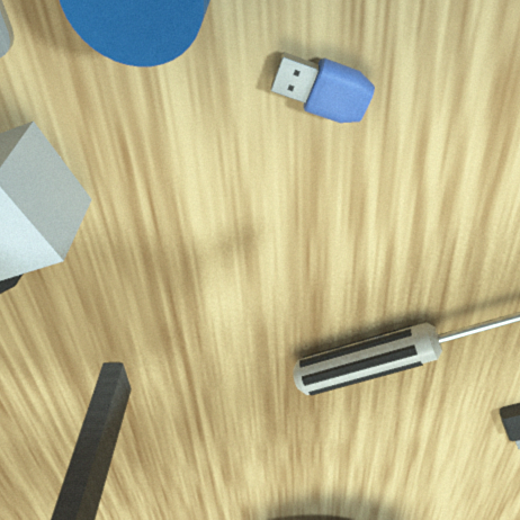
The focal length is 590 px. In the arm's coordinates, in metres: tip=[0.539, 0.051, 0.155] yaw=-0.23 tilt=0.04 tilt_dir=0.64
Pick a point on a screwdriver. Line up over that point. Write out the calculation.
Screwdriver: pixel (409, 347)
Going straight down, the gripper lands at: (331, 136)
Offset right in the image ≈ 0.037 m
Offset up in the image ≈ -0.095 m
Image right, in the arm's axes = (cos(yaw), sin(yaw)) = (cos(-0.23), sin(-0.23)) = (0.974, -0.228)
Image up, in the arm's axes = (-sin(yaw), cos(yaw)) = (0.228, 0.974)
Move = offset right × image right + offset up × image up = 0.037 × (0.974, -0.228) + (-0.095) × (0.228, 0.974) = (0.014, -0.101) m
Goal = tip + move = (0.539, 0.051) + (0.014, -0.101) = (0.553, -0.050) m
Distance to move = √(0.014² + (-0.101)²) = 0.102 m
Lined up before moving (within 0.02 m)? 0.102 ≥ 0.02, so no
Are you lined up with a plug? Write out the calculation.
Plug: pixel (324, 88)
Going straight down, the gripper lands at: (331, 136)
Offset right in the image ≈ -0.004 m
Offset up in the image ≈ 0.022 m
Image right, in the arm's axes = (cos(yaw), sin(yaw)) = (cos(-0.23), sin(-0.23)) = (0.974, -0.228)
Image up, in the arm's axes = (-sin(yaw), cos(yaw)) = (0.228, 0.974)
Move = offset right × image right + offset up × image up = -0.004 × (0.974, -0.228) + 0.022 × (0.228, 0.974) = (0.001, 0.022) m
Goal = tip + move = (0.539, 0.051) + (0.001, 0.022) = (0.540, 0.073) m
Distance to move = √(0.001² + 0.022²) = 0.022 m
Lined up (within 0.02 m)? 0.022 ≥ 0.02, so no
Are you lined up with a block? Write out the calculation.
Block: pixel (0, 206)
Going straight down, the gripper lands at: (331, 136)
Offset right in the image ≈ -0.102 m
Offset up in the image ≈ -0.006 m
Image right, in the arm's axes = (cos(yaw), sin(yaw)) = (cos(-0.23), sin(-0.23)) = (0.974, -0.228)
Image up, in the arm's axes = (-sin(yaw), cos(yaw)) = (0.228, 0.974)
Move = offset right × image right + offset up × image up = -0.102 × (0.974, -0.228) + (-0.006) × (0.228, 0.974) = (-0.101, 0.017) m
Goal = tip + move = (0.539, 0.051) + (-0.101, 0.017) = (0.438, 0.068) m
Distance to move = √((-0.101)² + 0.017²) = 0.102 m
Lined up (within 0.02 m)? 0.102 ≥ 0.02, so no
